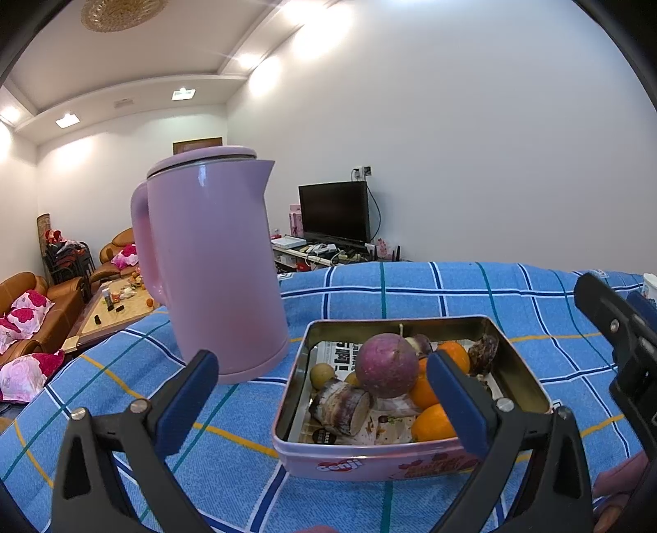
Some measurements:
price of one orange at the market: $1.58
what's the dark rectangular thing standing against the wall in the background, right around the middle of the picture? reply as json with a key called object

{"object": "monitor or tv screen"}

What distance is the surface at (493, 372) from the camera at?

0.202 m.

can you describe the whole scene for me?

a robot gripper is reaching over a table covered with a blue striped and checked cloth, where a tall lilac pitcher stands next to a shallow tin of fruit and vegetables on newspaper. behind it is a white-walled room with brown leather seats, pink and white cushions, a wooden coffee table and a black screen. bright ceiling lights are on overhead.

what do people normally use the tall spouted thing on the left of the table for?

holding and pouring drinks

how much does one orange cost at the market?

$1.58

